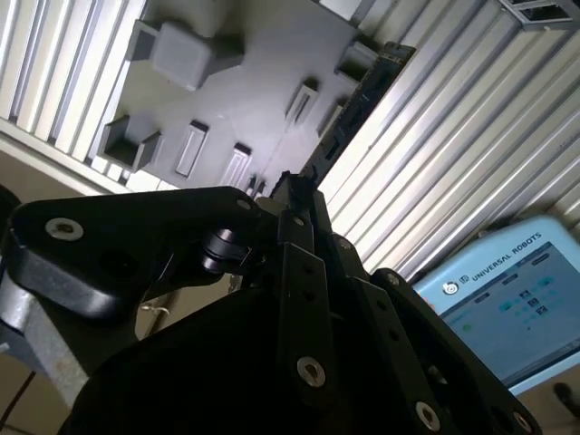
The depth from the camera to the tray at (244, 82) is 33.1cm.
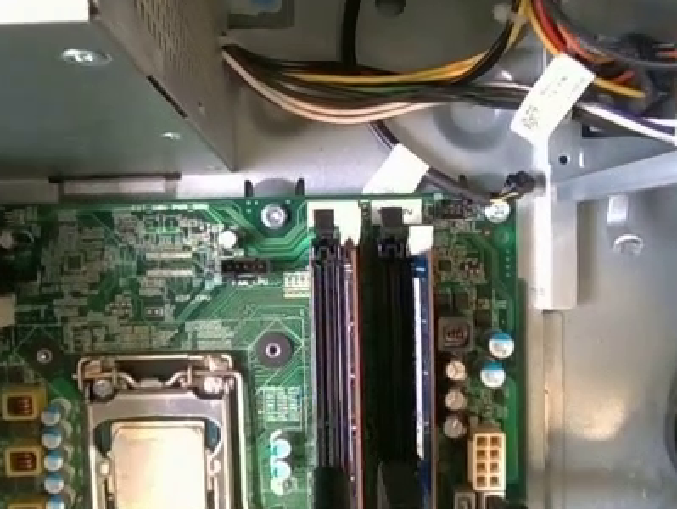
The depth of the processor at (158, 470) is 21.1cm.
